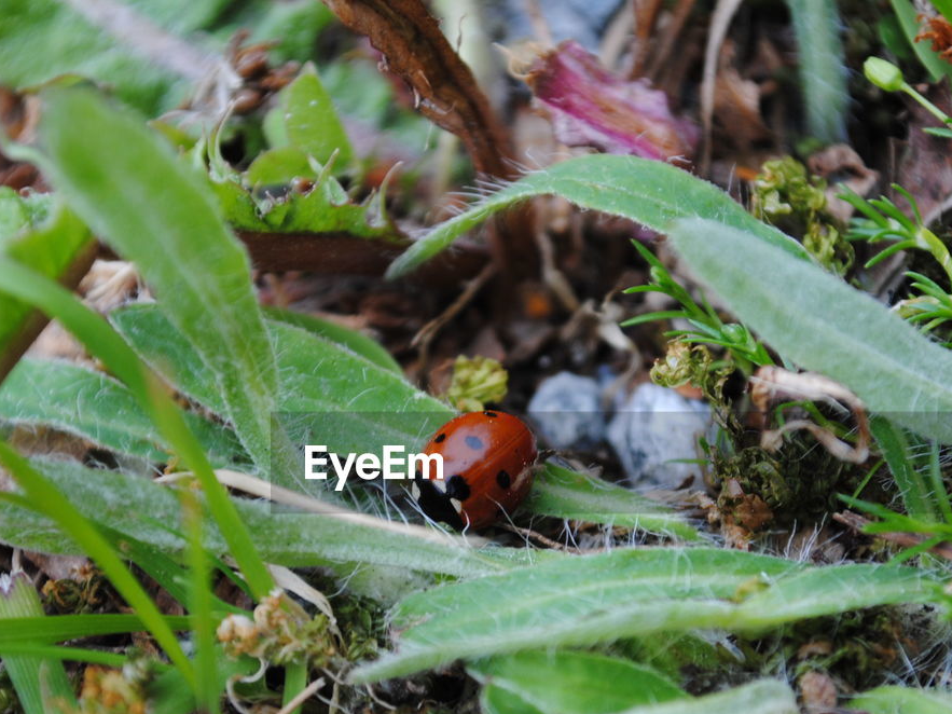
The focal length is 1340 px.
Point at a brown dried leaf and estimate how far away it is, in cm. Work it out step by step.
Location: (606, 108)
Endpoints: (530, 68), (692, 152)
Span in the image = sqrt((692 - 530)**2 + (152 - 68)**2) = 182 px
Actual span ~ 1.4 cm
Distance = focal length * actual span / span in the image = 1340 * 1.4 / 182 = 10.3 cm
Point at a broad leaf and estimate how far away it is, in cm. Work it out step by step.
Location: (630, 602)
Endpoints: (357, 668), (932, 577)
Span in the image = sqrt((932 - 357)**2 + (668 - 577)**2) = 582 px
Actual span ~ 3.5 cm
Distance = focal length * actual span / span in the image = 1340 * 3.5 / 582 = 8.1 cm
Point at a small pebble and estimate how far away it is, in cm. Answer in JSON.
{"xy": [659, 436], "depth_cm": 10.2}
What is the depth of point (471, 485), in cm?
9.1
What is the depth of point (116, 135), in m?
0.07
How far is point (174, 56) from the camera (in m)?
0.12
